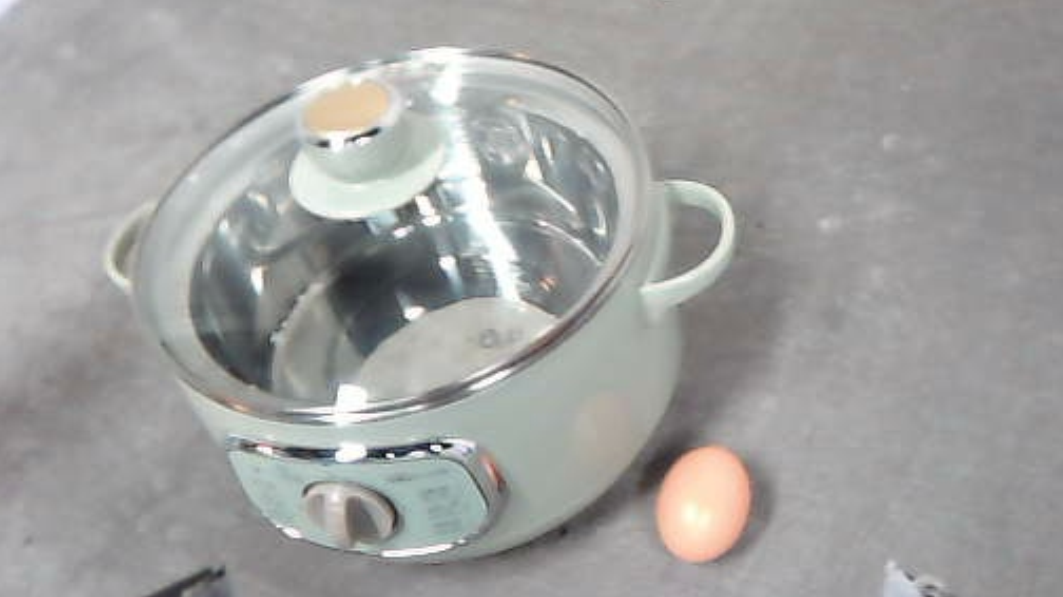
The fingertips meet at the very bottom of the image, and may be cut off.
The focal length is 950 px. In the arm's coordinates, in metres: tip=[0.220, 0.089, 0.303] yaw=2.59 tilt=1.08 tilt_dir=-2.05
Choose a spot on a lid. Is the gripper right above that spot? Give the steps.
Lid: pixel (406, 228)
Spot straight below the gripper: below the picture
Error right in the picture: about -0.123 m
Error up in the picture: about 0.346 m
Picture right, in the arm's axes = (cos(yaw), sin(yaw)) = (cos(2.59), sin(2.59)) = (-0.852, 0.524)
Picture up, in the arm's axes = (-sin(yaw), cos(yaw)) = (-0.524, -0.852)
Move = error right * picture right + error up * picture up = -0.123 * (-0.852, 0.524) + 0.346 * (-0.524, -0.852) = (-0.077, -0.359) m
Goal = tip + move = (0.220, 0.089) + (-0.077, -0.359) = (0.143, -0.270) m
Distance to move = sqrt((-0.077)^2 + (-0.359)^2) = 0.367 m
Lined up (within 0.02 m)? 0.367 >= 0.02, so no
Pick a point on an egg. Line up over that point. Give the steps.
Egg: pixel (705, 488)
Spot straight below the gripper: below the picture
Error right in the picture: about 0.027 m
Error up in the picture: about 0.188 m
Picture right, in the arm's axes = (cos(yaw), sin(yaw)) = (cos(2.59), sin(2.59)) = (-0.852, 0.524)
Picture up, in the arm's axes = (-sin(yaw), cos(yaw)) = (-0.524, -0.852)
Move = error right * picture right + error up * picture up = 0.027 * (-0.852, 0.524) + 0.188 * (-0.524, -0.852) = (-0.122, -0.146) m
Goal = tip + move = (0.220, 0.089) + (-0.122, -0.146) = (0.098, -0.057) m
Distance to move = sqrt((-0.122)^2 + (-0.146)^2) = 0.190 m
Lined up before moving (within 0.02 m)? 0.190 >= 0.02, so no
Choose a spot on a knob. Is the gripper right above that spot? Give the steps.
Knob: pixel (359, 517)
Spot straight below the gripper: below the picture
Error right in the picture: about -0.118 m
Error up in the picture: about 0.154 m
Picture right, in the arm's axes = (cos(yaw), sin(yaw)) = (cos(2.59), sin(2.59)) = (-0.852, 0.524)
Picture up, in the arm's axes = (-sin(yaw), cos(yaw)) = (-0.524, -0.852)
Move = error right * picture right + error up * picture up = -0.118 * (-0.852, 0.524) + 0.154 * (-0.524, -0.852) = (0.020, -0.193) m
Goal = tip + move = (0.220, 0.089) + (0.020, -0.193) = (0.240, -0.104) m
Distance to move = sqrt(0.020^2 + (-0.193)^2) = 0.194 m
Lined up (within 0.02 m)? 0.194 >= 0.02, so no
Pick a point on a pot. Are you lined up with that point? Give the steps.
Pot: pixel (406, 292)
Spot straight below the gripper: below the picture
Error right in the picture: about -0.132 m
Error up in the picture: about 0.335 m
Picture right, in the arm's axes = (cos(yaw), sin(yaw)) = (cos(2.59), sin(2.59)) = (-0.852, 0.524)
Picture up, in the arm's axes = (-sin(yaw), cos(yaw)) = (-0.524, -0.852)
Move = error right * picture right + error up * picture up = -0.132 * (-0.852, 0.524) + 0.335 * (-0.524, -0.852) = (-0.063, -0.355) m
Goal = tip + move = (0.220, 0.089) + (-0.063, -0.355) = (0.157, -0.266) m
Distance to move = sqrt((-0.063)^2 + (-0.355)^2) = 0.361 m
Lined up (within 0.02 m)? 0.361 >= 0.02, so no
